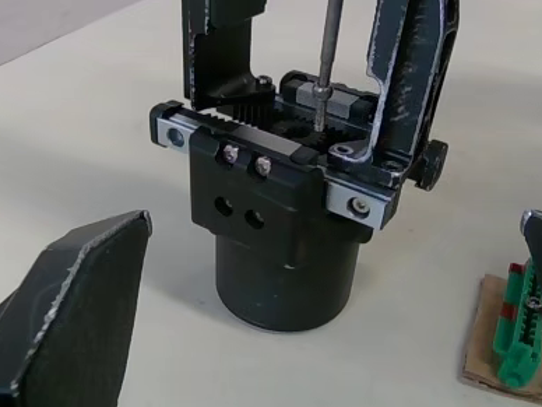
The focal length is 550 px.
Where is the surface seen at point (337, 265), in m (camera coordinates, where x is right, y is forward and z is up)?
(0.020, 0.165, -0.018)

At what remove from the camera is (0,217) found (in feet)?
0.691

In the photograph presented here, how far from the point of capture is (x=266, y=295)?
16.8cm

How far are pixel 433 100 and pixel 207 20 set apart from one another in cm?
6.2

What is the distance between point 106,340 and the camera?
8.0 cm

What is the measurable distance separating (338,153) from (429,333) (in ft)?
0.247

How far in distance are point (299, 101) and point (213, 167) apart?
43mm

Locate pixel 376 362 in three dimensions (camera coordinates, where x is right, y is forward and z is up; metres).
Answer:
(0.032, 0.169, -0.049)

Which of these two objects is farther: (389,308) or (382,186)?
(389,308)

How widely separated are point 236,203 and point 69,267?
76 mm

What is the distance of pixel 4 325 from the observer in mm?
66

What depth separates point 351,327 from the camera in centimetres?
18.0

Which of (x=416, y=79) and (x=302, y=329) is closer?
(x=416, y=79)

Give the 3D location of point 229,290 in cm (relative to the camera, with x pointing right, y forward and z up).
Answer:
(-1.3, 17.7, -2.7)

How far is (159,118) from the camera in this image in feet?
0.521

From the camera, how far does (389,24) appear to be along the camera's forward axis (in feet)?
0.390

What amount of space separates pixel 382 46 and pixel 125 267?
74 millimetres

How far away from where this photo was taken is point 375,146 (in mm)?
134

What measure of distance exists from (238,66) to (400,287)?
0.309 feet

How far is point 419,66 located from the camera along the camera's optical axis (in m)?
0.123

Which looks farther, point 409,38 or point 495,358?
point 495,358
